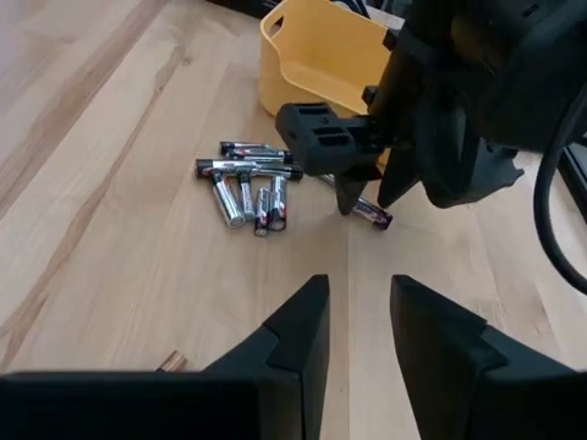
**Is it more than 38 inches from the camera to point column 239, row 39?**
no

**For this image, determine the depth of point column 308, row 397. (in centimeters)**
roughly 6.6 centimeters

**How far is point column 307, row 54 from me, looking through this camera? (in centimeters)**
roughly 47.2 centimeters

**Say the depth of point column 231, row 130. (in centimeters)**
roughly 37.8 centimeters

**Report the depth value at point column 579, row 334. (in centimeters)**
roughly 32.7 centimeters

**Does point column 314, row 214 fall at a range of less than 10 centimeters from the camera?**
no

